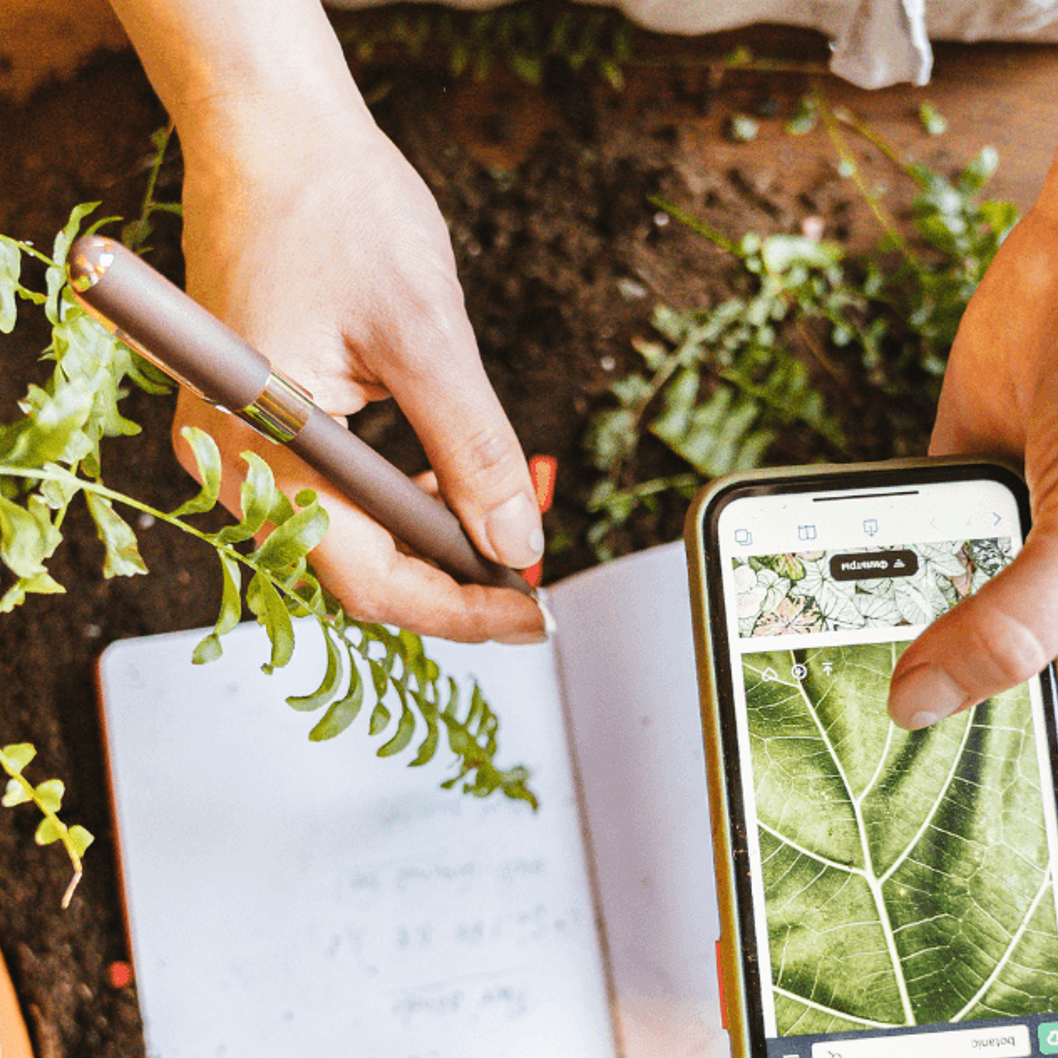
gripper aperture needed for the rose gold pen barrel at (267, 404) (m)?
0.011 metres

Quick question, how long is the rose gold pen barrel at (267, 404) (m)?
0.109 metres

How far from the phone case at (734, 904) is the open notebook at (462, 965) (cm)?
9.3 centimetres

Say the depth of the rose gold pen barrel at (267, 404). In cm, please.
33.9 centimetres

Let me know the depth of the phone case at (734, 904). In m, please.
0.372 metres

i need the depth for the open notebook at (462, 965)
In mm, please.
437 millimetres

